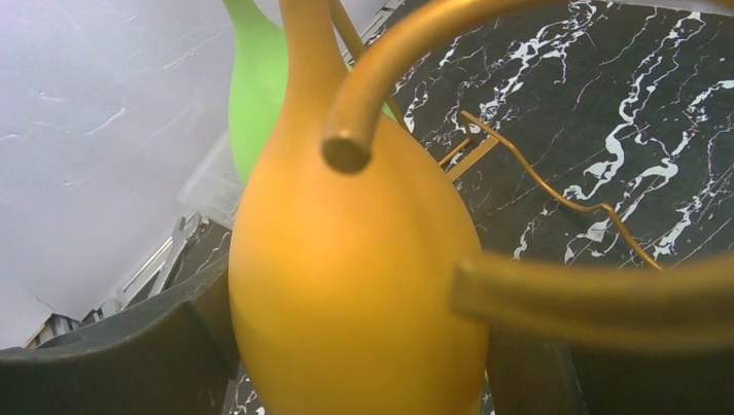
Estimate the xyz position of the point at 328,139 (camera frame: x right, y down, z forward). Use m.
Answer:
(-0.007, -0.013, 0.087)

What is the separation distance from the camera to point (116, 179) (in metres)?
0.617

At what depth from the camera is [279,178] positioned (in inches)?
3.62

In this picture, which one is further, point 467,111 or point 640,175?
point 467,111

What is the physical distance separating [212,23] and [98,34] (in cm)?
14.2

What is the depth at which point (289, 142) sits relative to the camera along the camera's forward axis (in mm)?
91

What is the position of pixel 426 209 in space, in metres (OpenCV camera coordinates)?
(0.013, 0.000, 0.096)

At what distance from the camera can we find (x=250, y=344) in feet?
0.329

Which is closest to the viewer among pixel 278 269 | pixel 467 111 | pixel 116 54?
pixel 278 269

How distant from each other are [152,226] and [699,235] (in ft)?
2.207

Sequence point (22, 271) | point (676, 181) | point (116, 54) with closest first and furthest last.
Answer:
1. point (676, 181)
2. point (116, 54)
3. point (22, 271)

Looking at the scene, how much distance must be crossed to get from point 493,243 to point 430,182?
0.317 m

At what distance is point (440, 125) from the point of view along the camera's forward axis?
501mm

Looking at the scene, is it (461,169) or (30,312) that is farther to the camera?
(30,312)

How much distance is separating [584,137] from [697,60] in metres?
0.122

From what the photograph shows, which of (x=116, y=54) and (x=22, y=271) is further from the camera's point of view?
(x=22, y=271)

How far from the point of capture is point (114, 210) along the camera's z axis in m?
0.633

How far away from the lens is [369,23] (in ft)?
2.466

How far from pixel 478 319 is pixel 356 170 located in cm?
4.9

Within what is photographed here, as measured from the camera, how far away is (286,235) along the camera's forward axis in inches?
3.53

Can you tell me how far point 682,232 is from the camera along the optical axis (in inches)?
13.09

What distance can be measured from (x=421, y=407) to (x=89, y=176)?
2.070 feet

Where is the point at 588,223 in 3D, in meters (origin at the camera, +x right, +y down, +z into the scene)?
(0.184, 0.014, 0.368)
